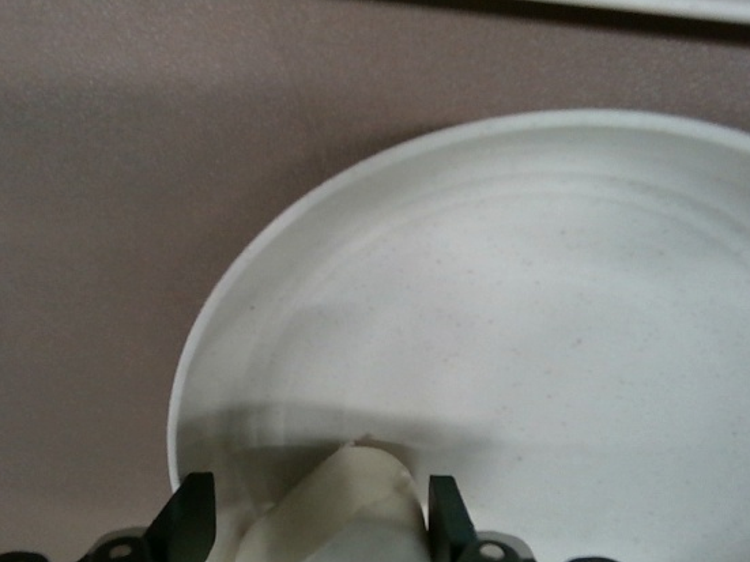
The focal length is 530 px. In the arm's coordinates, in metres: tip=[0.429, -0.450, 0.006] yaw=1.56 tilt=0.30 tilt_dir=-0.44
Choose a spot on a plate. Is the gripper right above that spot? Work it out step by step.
Plate: at (539, 328)
Spot straight below the gripper: (319, 518)
Offset right in the image ≈ 0.062 m
Offset up in the image ≈ 0.063 m
Image right, in the arm's axes = (cos(yaw), sin(yaw)) = (cos(1.56), sin(1.56)) = (0.011, 1.000)
Image up, in the arm's axes = (-sin(yaw), cos(yaw)) = (-1.000, 0.011)
Move = offset right × image right + offset up × image up = 0.062 × (0.011, 1.000) + 0.063 × (-1.000, 0.011) = (-0.062, 0.063) m
Target = tip + move = (0.429, -0.450) + (-0.062, 0.063) = (0.367, -0.387) m
Length of the move = √((-0.062)² + 0.063²) = 0.088 m
Lined up (within 0.02 m)? 0.088 ≥ 0.02, so no
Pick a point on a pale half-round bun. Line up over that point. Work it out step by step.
Pale half-round bun: at (336, 544)
Spot straight below the gripper: (319, 518)
Offset right in the image ≈ 0.011 m
Offset up in the image ≈ 0.016 m (measured in the arm's xy plane; from this camera angle, the point appears below the landing spot)
Image right, in the arm's axes = (cos(yaw), sin(yaw)) = (cos(1.56), sin(1.56)) = (0.011, 1.000)
Image up, in the arm's axes = (-sin(yaw), cos(yaw)) = (-1.000, 0.011)
Move = offset right × image right + offset up × image up = 0.011 × (0.011, 1.000) + 0.016 × (-1.000, 0.011) = (-0.016, 0.011) m
Target = tip + move = (0.429, -0.450) + (-0.016, 0.011) = (0.413, -0.439) m
Length of the move = √((-0.016)² + 0.011²) = 0.019 m
Lined up already (within 0.02 m)? 0.019 < 0.02, so yes
